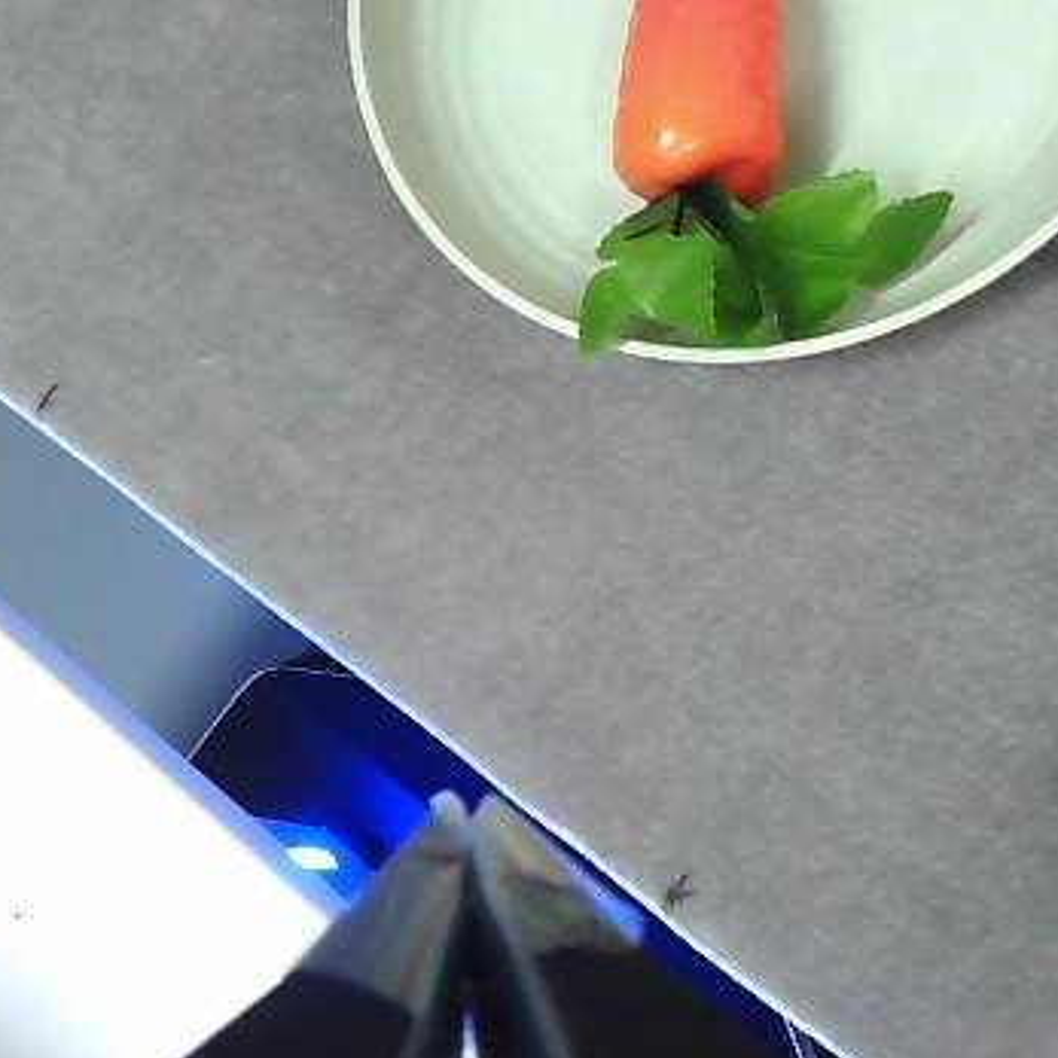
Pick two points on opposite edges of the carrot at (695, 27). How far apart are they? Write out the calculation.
True size ≈ 3.4 cm
Endpoints: (629, 27), (779, 27)
Apparent size = 779 − 629 = 150 px
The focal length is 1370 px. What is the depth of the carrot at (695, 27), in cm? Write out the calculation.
Depth = focal length × true size ÷ apparent size = 1370 × 3.4 ÷ 150 = 31.1 cm
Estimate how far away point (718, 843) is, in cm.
32.3
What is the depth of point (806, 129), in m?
0.339
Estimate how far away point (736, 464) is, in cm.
33.4
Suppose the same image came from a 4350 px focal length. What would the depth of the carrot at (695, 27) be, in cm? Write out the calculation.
Depth = focal length × true size ÷ apparent size = 4350 × 3.4 ÷ 150 = 98.6 cm
